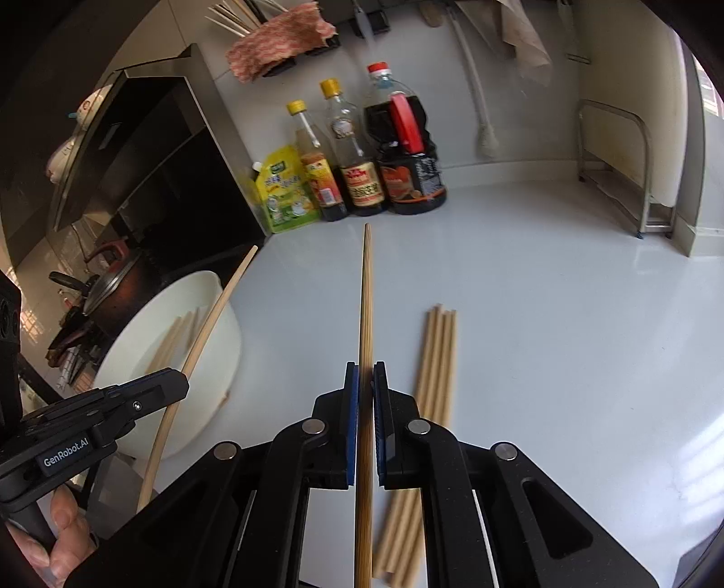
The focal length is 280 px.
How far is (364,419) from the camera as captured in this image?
4.13 inches

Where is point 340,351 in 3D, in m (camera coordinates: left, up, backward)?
(0.024, -0.043, -0.278)

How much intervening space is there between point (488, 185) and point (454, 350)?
0.38 meters

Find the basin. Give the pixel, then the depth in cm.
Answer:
[226, 362], 27.4 cm

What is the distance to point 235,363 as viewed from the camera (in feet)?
0.96

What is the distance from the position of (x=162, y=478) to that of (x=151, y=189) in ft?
2.20

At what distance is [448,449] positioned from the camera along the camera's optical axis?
7.0cm

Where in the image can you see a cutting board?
[634,158]

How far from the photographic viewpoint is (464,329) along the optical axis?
0.811 feet

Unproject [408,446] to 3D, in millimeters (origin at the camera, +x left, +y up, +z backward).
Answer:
(-14, -42, -76)

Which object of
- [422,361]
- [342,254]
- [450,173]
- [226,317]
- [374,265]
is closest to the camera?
[422,361]

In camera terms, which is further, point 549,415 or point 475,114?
point 475,114

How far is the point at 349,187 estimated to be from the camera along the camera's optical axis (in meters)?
0.46

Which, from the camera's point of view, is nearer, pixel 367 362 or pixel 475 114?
pixel 367 362

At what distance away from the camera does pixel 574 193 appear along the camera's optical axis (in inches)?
13.69

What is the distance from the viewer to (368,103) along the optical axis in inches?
13.84

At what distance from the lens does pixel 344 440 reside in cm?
7.5

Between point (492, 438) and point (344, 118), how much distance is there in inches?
18.16

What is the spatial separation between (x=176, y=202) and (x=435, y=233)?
0.61 m
